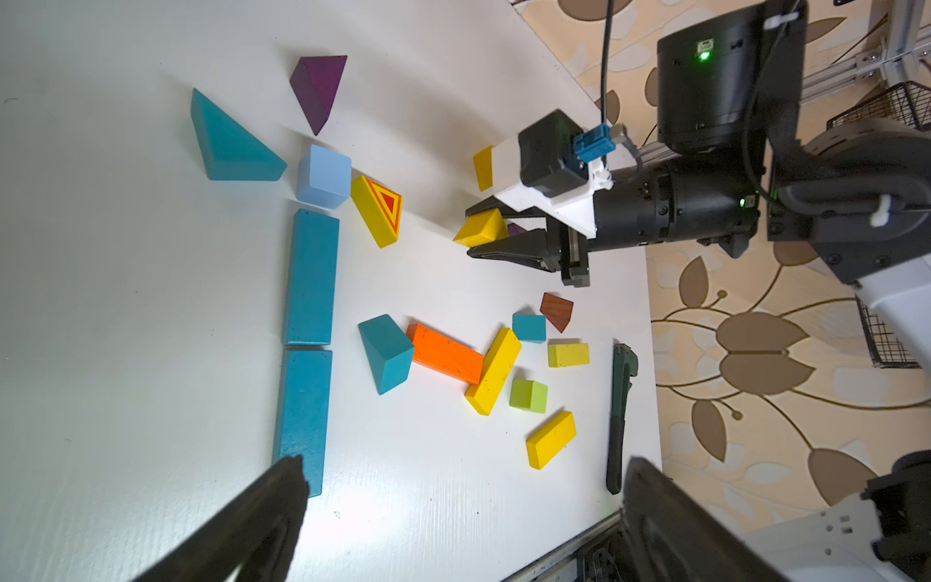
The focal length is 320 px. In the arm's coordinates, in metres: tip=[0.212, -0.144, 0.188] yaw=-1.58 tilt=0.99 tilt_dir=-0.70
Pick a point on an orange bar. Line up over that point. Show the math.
Orange bar: pixel (441, 354)
Where the gripper would land: (289, 419)
Offset right in the image: about 0.124 m
Offset up in the image: about 0.042 m
Image right, in the arm's axes = (cos(yaw), sin(yaw)) = (cos(-1.58), sin(-1.58)) = (-0.009, -1.000)
Image up, in the arm's axes = (-sin(yaw), cos(yaw)) = (1.000, -0.009)
Move = offset right * image right + offset up * image up = 0.124 * (-0.009, -1.000) + 0.042 * (1.000, -0.009) = (0.041, -0.124) m
Goal = tip + move = (0.212, -0.144) + (0.041, -0.124) = (0.253, -0.268) m
Distance to move = sqrt(0.041^2 + (-0.124)^2) = 0.131 m
Lined up before the move (within 0.02 m)? 0.131 >= 0.02, so no
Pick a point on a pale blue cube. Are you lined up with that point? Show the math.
Pale blue cube: pixel (325, 168)
Where the gripper would land: (289, 419)
Offset right in the image: about 0.000 m
Offset up in the image: about 0.159 m
Image right, in the arm's axes = (cos(yaw), sin(yaw)) = (cos(-1.58), sin(-1.58)) = (-0.009, -1.000)
Image up, in the arm's axes = (-sin(yaw), cos(yaw)) = (1.000, -0.009)
Move = offset right * image right + offset up * image up = 0.000 * (-0.009, -1.000) + 0.159 * (1.000, -0.009) = (0.159, -0.001) m
Goal = tip + move = (0.212, -0.144) + (0.159, -0.001) = (0.371, -0.145) m
Distance to move = sqrt(0.159^2 + (-0.001)^2) = 0.159 m
Lined up (within 0.02 m)? 0.159 >= 0.02, so no
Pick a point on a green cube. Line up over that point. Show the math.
Green cube: pixel (528, 393)
Where the gripper would land: (289, 419)
Offset right in the image: about 0.242 m
Offset up in the image: about 0.005 m
Image right, in the arm's axes = (cos(yaw), sin(yaw)) = (cos(-1.58), sin(-1.58)) = (-0.009, -1.000)
Image up, in the arm's axes = (-sin(yaw), cos(yaw)) = (1.000, -0.009)
Move = offset right * image right + offset up * image up = 0.242 * (-0.009, -1.000) + 0.005 * (1.000, -0.009) = (0.003, -0.242) m
Goal = tip + move = (0.212, -0.144) + (0.003, -0.242) = (0.215, -0.386) m
Distance to move = sqrt(0.003^2 + (-0.242)^2) = 0.242 m
Lined up before the move (within 0.02 m)? 0.242 >= 0.02, so no
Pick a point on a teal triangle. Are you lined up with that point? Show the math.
Teal triangle: pixel (237, 156)
Where the gripper would land: (289, 419)
Offset right in the image: about -0.050 m
Offset up in the image: about 0.147 m
Image right, in the arm's axes = (cos(yaw), sin(yaw)) = (cos(-1.58), sin(-1.58)) = (-0.009, -1.000)
Image up, in the arm's axes = (-sin(yaw), cos(yaw)) = (1.000, -0.009)
Move = offset right * image right + offset up * image up = -0.050 * (-0.009, -1.000) + 0.147 * (1.000, -0.009) = (0.147, 0.049) m
Goal = tip + move = (0.212, -0.144) + (0.147, 0.049) = (0.359, -0.095) m
Distance to move = sqrt(0.147^2 + 0.049^2) = 0.155 m
Lined up (within 0.02 m)? 0.155 >= 0.02, so no
